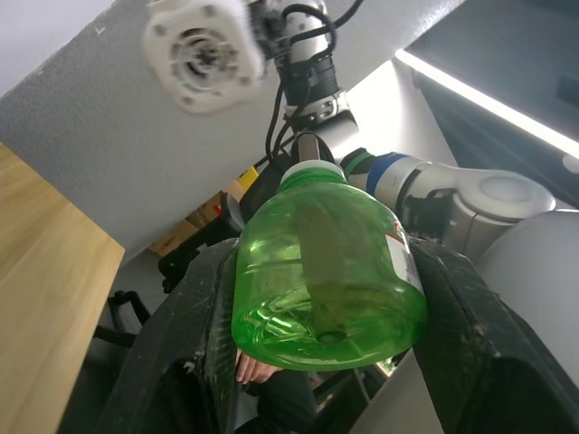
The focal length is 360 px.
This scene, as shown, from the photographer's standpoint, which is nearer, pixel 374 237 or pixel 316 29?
pixel 374 237

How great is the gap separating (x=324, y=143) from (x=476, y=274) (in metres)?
0.257

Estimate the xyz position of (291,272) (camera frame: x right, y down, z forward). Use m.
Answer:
(0.001, 0.012, 0.071)

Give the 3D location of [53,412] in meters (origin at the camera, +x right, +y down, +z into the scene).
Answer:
(-0.182, 0.158, 0.276)

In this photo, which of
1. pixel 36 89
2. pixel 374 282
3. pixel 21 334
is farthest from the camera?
pixel 36 89

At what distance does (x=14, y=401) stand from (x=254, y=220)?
0.947 feet

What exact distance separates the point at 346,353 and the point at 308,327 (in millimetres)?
13

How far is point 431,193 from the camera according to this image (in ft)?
0.955

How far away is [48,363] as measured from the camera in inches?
11.90

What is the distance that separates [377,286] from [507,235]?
0.221 metres

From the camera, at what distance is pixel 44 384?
287 mm

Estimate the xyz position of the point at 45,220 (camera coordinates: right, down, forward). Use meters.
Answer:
(-0.295, 0.011, 0.434)

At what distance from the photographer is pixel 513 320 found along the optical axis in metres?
0.063

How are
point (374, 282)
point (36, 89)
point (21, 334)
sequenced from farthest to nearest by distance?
point (36, 89)
point (21, 334)
point (374, 282)

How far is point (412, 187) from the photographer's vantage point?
11.95 inches

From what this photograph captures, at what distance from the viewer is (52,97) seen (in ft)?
2.086

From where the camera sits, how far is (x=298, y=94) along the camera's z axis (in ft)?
1.125

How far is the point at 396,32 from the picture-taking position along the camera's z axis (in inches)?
36.13

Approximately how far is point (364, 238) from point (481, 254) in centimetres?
23.7

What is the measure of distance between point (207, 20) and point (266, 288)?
144 millimetres

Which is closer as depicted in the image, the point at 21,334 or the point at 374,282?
the point at 374,282

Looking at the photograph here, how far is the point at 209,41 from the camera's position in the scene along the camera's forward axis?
0.174m

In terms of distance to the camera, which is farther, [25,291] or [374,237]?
[25,291]
